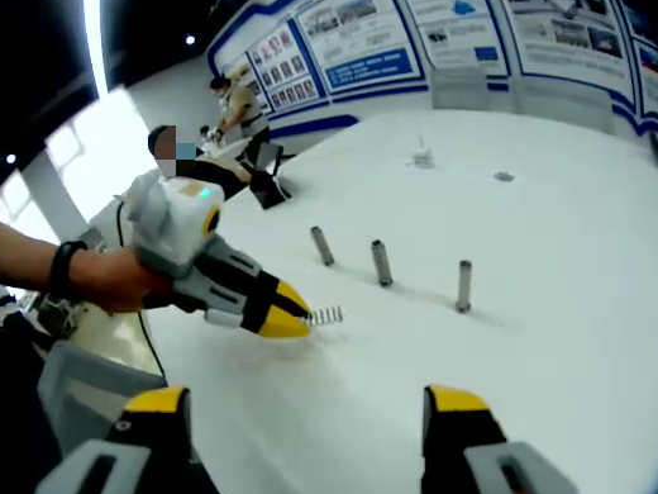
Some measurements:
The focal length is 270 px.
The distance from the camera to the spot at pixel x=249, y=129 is 2219 mm.
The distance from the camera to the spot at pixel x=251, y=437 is 188 mm.
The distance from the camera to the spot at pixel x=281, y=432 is 188 mm.
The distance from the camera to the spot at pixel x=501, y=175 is 403 mm.
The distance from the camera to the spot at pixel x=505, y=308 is 216 mm.
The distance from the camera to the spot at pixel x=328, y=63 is 2306 mm.
